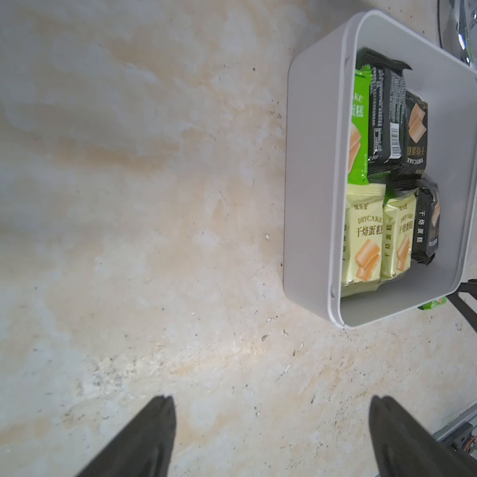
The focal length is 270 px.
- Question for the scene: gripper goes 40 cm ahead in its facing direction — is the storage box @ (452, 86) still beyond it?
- no
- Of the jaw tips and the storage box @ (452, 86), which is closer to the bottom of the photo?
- the jaw tips
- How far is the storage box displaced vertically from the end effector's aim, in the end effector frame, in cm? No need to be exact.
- up by 10 cm
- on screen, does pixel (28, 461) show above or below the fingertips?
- below
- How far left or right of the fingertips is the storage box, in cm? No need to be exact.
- right by 17 cm
